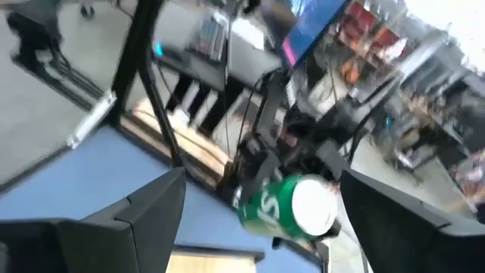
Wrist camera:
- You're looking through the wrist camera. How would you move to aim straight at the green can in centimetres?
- right 3.5cm, down 10.6cm
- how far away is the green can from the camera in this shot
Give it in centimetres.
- around 25.4cm
